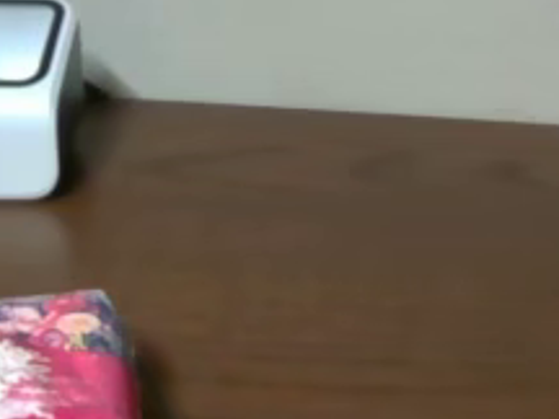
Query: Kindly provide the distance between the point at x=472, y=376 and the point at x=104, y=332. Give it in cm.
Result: Just about 16.3 centimeters.
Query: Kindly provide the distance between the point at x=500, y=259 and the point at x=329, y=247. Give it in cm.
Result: Just about 9.2 centimeters.
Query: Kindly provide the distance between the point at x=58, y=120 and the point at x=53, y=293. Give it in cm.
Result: Just about 11.1 centimeters.
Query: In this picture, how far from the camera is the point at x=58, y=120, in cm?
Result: Close to 47.6 centimeters.
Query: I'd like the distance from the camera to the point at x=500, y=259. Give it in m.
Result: It's roughly 0.447 meters from the lens.
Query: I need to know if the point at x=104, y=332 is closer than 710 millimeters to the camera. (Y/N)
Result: Y
